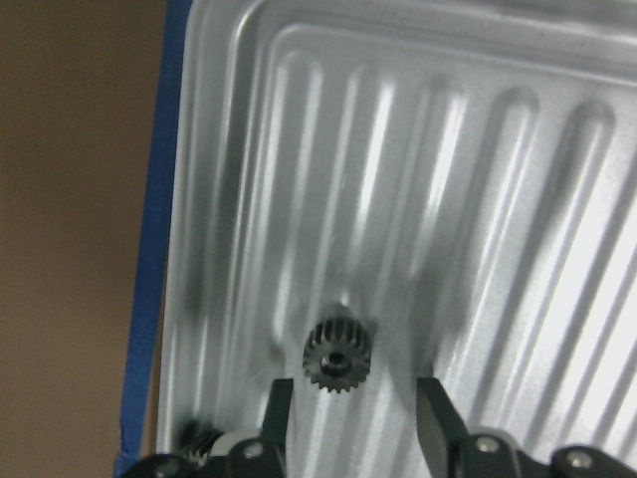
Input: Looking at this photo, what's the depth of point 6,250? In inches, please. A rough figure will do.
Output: 7
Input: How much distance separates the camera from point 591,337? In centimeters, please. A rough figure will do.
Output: 14
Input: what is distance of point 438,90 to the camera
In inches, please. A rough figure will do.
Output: 5
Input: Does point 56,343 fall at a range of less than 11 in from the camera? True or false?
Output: True.
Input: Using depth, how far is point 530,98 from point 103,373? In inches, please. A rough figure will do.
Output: 7
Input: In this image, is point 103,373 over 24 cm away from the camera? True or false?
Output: False.
